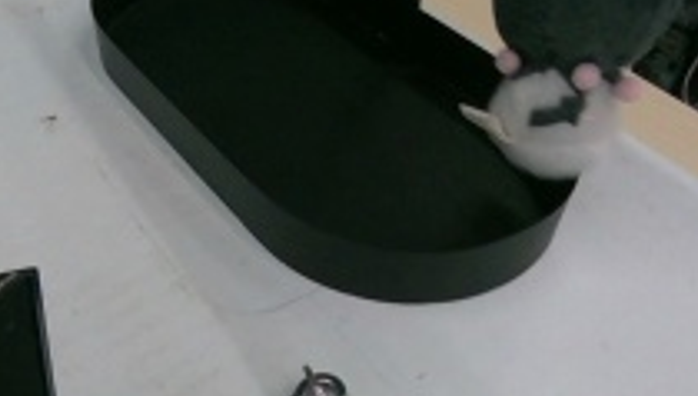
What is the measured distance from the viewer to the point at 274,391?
0.253 m

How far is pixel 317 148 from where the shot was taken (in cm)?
35.8

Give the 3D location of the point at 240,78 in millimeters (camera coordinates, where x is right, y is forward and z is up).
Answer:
(-59, 398, 64)

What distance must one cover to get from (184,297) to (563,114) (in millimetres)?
165

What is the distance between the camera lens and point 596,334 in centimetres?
28.5

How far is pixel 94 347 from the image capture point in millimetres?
260

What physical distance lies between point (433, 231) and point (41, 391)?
24.5 cm

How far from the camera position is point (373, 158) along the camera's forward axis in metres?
0.356

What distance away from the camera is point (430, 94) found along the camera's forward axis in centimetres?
39.6

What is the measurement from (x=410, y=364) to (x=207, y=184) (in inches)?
5.04

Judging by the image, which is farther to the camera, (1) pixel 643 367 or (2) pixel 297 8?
(2) pixel 297 8

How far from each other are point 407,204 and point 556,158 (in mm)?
69

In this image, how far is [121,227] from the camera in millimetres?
307

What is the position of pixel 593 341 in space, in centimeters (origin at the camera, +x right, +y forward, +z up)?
(9.5, 28.2, -5.6)

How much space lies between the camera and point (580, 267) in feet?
1.021

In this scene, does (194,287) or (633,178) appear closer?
(194,287)

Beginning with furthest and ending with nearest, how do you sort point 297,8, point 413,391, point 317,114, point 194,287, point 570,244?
point 297,8 → point 317,114 → point 570,244 → point 194,287 → point 413,391

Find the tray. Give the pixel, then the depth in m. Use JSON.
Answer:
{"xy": [327, 118], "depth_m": 0.376}
